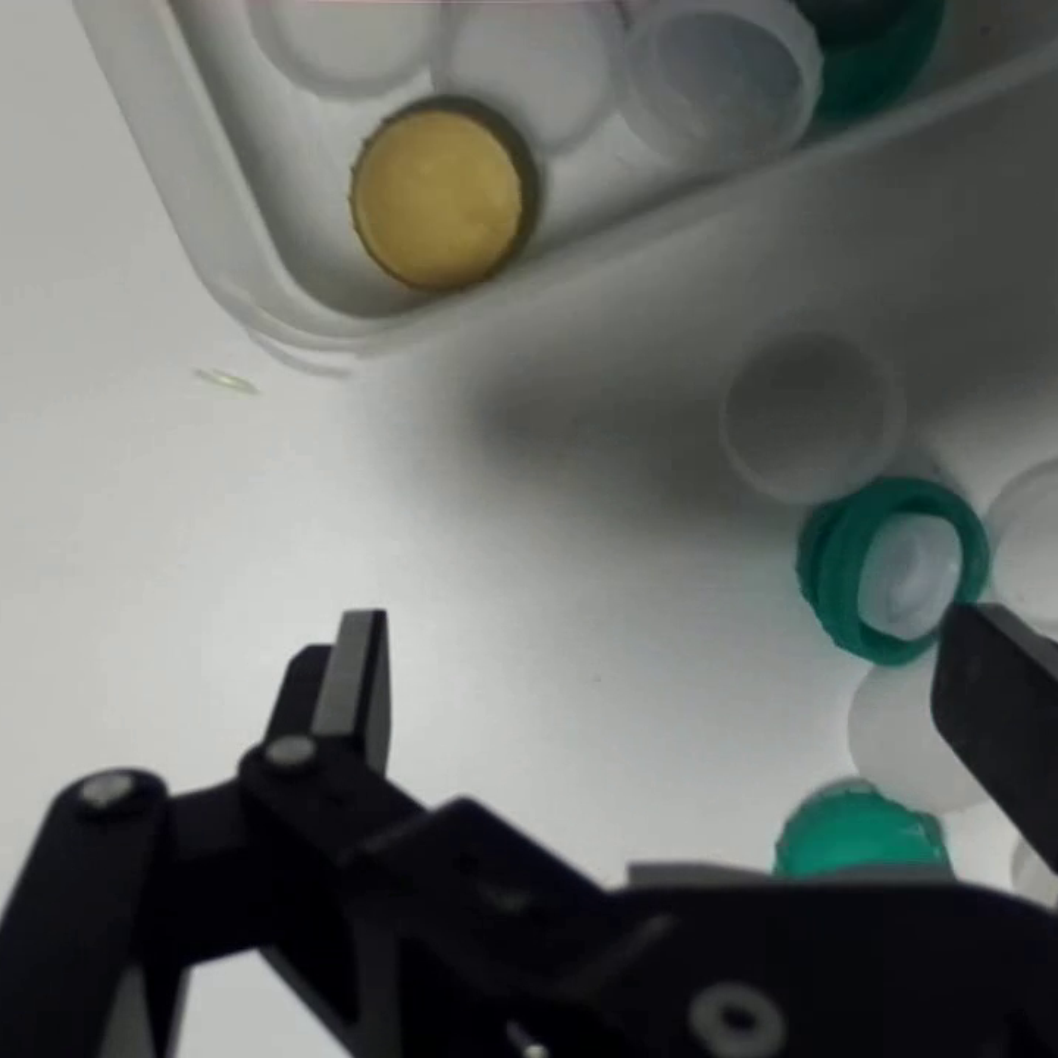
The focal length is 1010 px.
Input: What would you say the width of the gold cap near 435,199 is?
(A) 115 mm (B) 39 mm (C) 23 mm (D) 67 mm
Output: (B)
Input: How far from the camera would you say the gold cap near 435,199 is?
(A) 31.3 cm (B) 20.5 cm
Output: (B)
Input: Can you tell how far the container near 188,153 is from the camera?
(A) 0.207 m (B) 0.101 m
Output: (A)
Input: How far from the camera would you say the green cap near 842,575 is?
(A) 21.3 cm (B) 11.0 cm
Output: (A)
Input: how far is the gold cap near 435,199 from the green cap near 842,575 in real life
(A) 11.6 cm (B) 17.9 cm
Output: (A)
